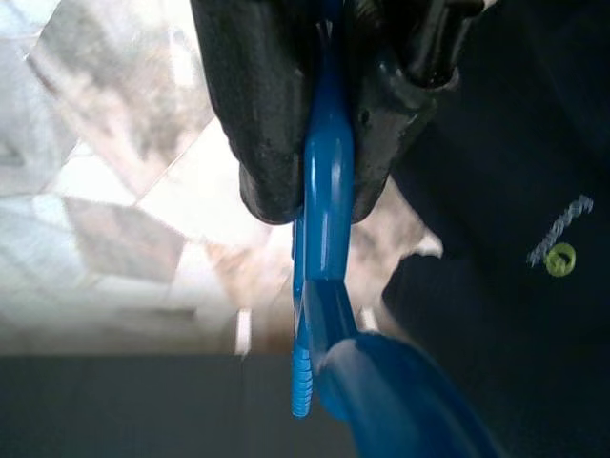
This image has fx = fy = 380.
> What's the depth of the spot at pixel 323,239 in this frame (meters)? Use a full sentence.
The spot at pixel 323,239 lies at roughly 0.070 meters from the camera.
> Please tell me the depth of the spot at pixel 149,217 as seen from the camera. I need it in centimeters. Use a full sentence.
Along the camera's viewing axis, the spot at pixel 149,217 is 93.6 centimeters out.
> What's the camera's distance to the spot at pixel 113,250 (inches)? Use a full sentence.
The spot at pixel 113,250 lies at roughly 39.2 inches from the camera.
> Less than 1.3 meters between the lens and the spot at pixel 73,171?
yes
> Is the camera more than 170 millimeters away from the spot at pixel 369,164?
no
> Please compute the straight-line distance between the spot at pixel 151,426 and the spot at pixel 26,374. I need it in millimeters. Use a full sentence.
A string stretched from the spot at pixel 151,426 to the spot at pixel 26,374 would measure 322 millimeters.
